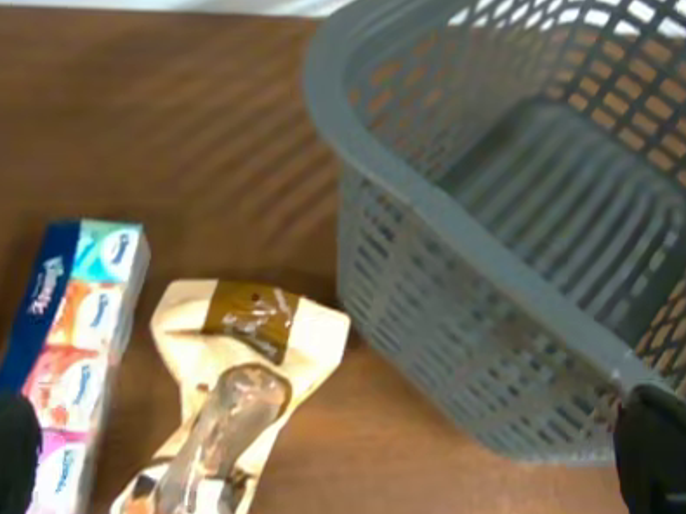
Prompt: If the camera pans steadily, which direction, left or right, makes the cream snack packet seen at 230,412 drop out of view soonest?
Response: right

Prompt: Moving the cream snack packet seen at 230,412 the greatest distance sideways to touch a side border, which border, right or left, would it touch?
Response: right

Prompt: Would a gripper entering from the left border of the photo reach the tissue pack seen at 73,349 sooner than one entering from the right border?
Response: yes

